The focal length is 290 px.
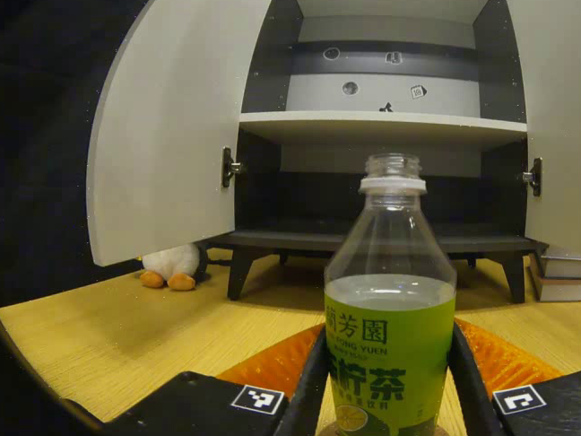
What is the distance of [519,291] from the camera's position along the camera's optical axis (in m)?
0.335

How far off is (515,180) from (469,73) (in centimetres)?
39.1

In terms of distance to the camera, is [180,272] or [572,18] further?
[180,272]

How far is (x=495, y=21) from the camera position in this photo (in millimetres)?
350

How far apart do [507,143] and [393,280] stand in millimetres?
473

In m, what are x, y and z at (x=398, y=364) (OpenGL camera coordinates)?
(0.036, -0.066, -0.093)

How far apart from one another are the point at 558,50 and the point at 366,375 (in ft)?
1.501

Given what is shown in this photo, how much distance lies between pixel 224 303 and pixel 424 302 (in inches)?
15.97

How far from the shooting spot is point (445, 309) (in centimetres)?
9.5

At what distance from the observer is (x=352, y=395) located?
0.341 ft

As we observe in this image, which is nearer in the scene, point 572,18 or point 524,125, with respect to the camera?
point 572,18

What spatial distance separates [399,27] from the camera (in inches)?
21.63

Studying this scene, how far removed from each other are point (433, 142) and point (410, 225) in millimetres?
448

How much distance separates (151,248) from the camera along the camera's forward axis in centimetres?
25.9

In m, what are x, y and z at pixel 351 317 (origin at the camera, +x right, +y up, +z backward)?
(0.021, -0.043, -0.102)

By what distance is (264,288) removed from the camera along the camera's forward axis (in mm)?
511

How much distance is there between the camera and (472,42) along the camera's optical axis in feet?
1.645

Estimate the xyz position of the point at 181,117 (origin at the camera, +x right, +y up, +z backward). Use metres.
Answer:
(-0.125, 0.114, -0.277)

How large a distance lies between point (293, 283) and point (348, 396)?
1.420 ft

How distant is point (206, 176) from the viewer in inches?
13.58

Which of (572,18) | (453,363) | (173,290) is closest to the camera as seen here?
(453,363)

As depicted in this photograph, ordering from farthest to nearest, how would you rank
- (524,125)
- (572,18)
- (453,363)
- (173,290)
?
(173,290)
(524,125)
(572,18)
(453,363)

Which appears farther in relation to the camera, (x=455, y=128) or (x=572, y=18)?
(x=455, y=128)
